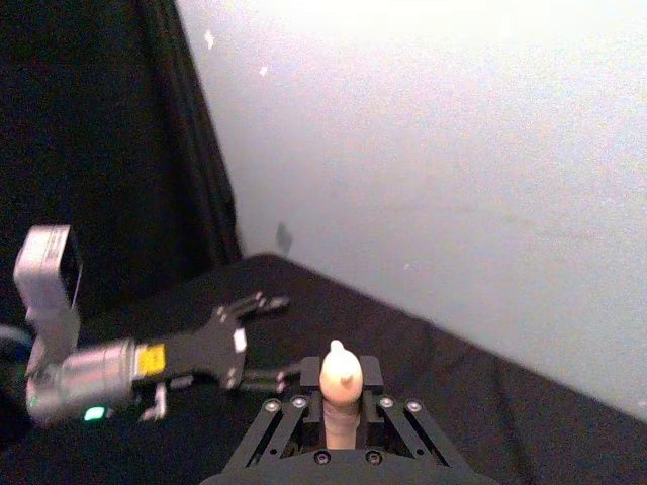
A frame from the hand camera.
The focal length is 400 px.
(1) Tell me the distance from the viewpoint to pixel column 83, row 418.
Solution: 0.327 m
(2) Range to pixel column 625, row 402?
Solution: 0.389 m
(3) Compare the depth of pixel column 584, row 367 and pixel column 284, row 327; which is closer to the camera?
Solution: pixel column 584, row 367
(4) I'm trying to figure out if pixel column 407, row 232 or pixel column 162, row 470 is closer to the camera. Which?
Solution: pixel column 162, row 470
